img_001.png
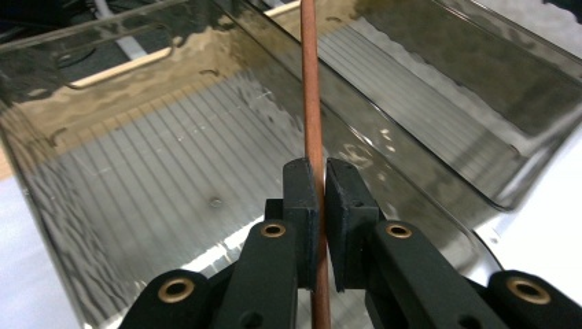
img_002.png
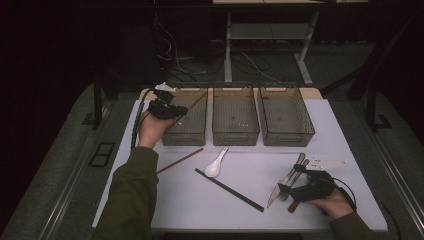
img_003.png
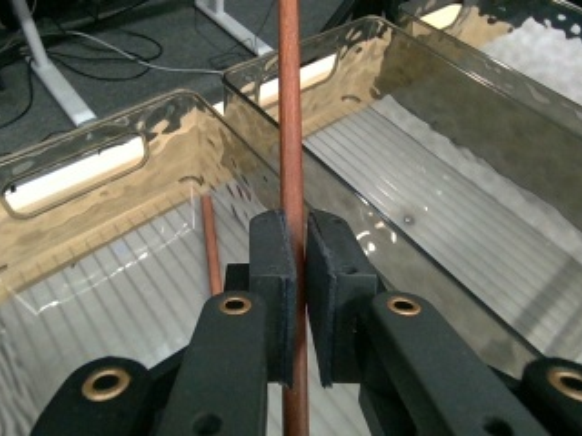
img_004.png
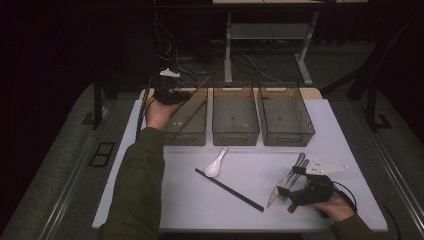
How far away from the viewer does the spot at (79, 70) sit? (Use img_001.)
0.218 m.
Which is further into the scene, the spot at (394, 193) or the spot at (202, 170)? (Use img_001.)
The spot at (202, 170).
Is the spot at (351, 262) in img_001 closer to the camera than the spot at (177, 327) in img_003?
Yes.
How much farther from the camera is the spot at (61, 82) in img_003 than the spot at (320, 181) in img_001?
1.159 m.
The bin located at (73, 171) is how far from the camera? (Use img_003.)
0.215 m.
